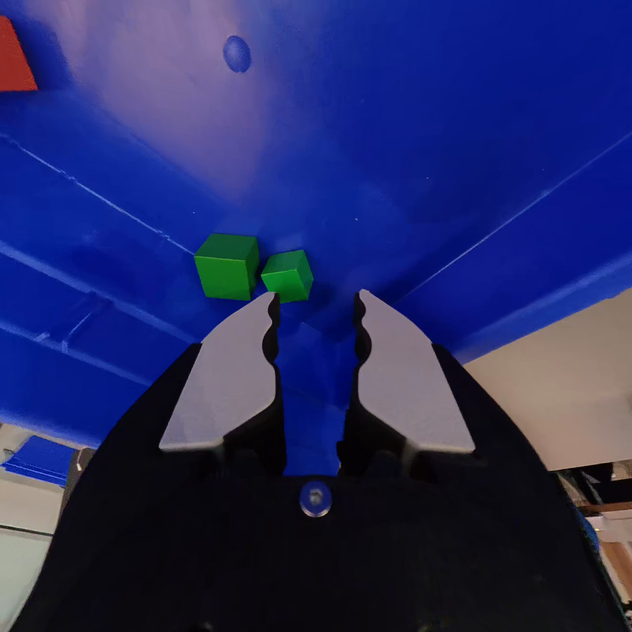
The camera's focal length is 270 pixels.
<question>Which has the lower depth value, the blue box at (376, 137) or the spot at (599, 502)?</question>
<answer>The blue box at (376, 137).</answer>
<question>How far apart are the blue box at (376, 137) and the spot at (242, 410) in real space, point to point? No need to be exact.</question>
<answer>5 inches.</answer>
<question>Distance from camera: which is greater, the red cube at (15, 58) or the spot at (61, 453)?</question>
<answer>The spot at (61, 453).</answer>
<question>How far is it from the red cube at (15, 58) over to the spot at (231, 532)? No need to be exact.</question>
<answer>7 inches.</answer>
<question>Depth of the spot at (242, 410) from the viewer? No need to be exact.</question>
<answer>3 inches.</answer>
<question>Distance from camera to the spot at (607, 218): does it exceed 2 inches? Return a boolean.</question>
<answer>True</answer>
<question>closest to cam between the spot at (44, 436) and the spot at (231, 532)?</question>
<answer>The spot at (231, 532).</answer>
